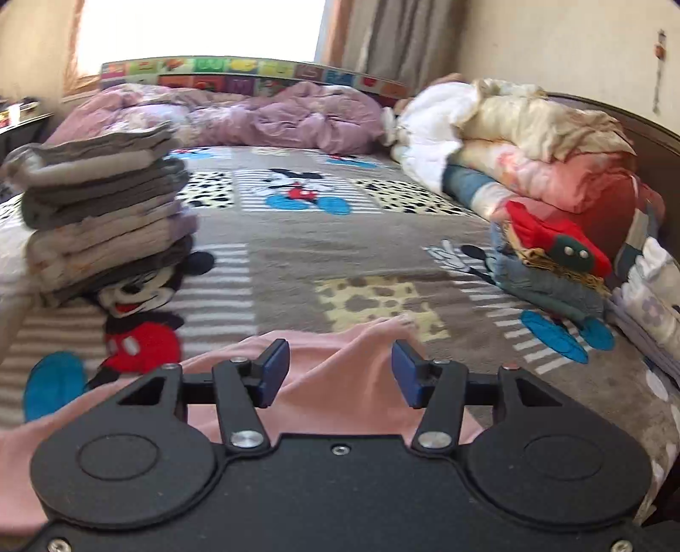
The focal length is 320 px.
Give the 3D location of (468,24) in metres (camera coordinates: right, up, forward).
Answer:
(0.798, 1.566, 1.409)

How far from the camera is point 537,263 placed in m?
0.443

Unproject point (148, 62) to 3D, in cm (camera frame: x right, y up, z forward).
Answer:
(-95.3, 104.0, 107.8)

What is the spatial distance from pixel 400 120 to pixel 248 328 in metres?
1.297

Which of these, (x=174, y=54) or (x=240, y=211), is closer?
(x=240, y=211)

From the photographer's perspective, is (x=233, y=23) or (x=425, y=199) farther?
(x=233, y=23)

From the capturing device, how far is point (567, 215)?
1.950 feet

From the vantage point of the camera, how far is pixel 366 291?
1.372ft

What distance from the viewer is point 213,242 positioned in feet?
1.491

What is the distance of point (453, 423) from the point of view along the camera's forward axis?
0.064 meters

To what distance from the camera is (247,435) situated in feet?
0.201

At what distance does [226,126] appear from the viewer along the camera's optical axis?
1.127 metres

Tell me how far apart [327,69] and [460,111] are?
0.927 meters

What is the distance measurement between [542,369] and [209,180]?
0.809 metres

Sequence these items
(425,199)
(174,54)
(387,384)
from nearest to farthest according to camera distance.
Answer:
(387,384) < (425,199) < (174,54)

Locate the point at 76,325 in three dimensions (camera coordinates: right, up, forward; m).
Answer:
(-0.294, -0.057, 0.256)

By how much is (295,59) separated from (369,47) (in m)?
0.414

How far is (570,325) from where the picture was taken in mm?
421

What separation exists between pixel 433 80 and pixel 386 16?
1.620 ft

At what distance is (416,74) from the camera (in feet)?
5.132

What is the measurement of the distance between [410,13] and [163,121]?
1446 millimetres

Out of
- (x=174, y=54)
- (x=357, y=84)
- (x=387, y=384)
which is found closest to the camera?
(x=387, y=384)

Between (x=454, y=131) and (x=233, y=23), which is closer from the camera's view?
(x=454, y=131)
